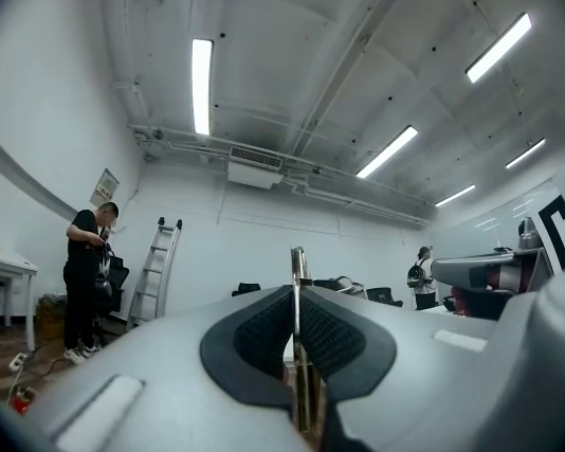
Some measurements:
(1) From where the camera is, is the spot at (249, 185) the more distant one compared to the spot at (229, 239)? Answer yes or no.
Solution: Yes
(2) Under 9m from the camera, the spot at (299, 231)? Answer yes or no.
Solution: No
(3) From the camera, how far is the spot at (283, 242)? Answer in meters.
Solution: 11.70m
(4) Quick check: how far is the spot at (299, 231) from the spot at (223, 76)? Answer in meters.
Solution: 11.03m
